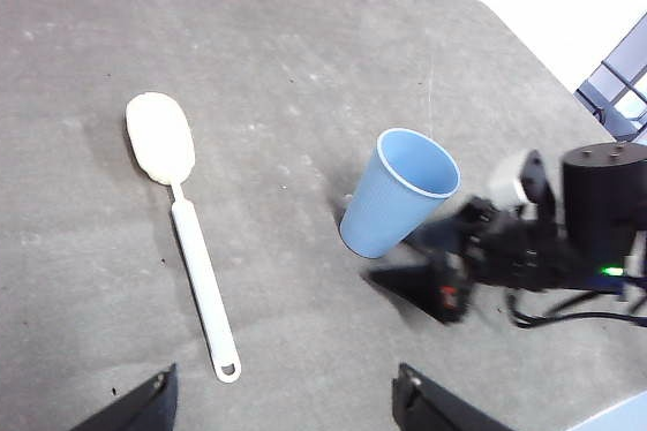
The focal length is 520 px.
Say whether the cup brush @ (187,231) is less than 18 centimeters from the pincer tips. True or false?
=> False.
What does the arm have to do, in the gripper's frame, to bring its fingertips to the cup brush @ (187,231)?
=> 8.3 centimeters to the left; 4.5 centimeters down; 30.8 centimeters forward.
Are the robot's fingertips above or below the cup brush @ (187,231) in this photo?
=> Below.
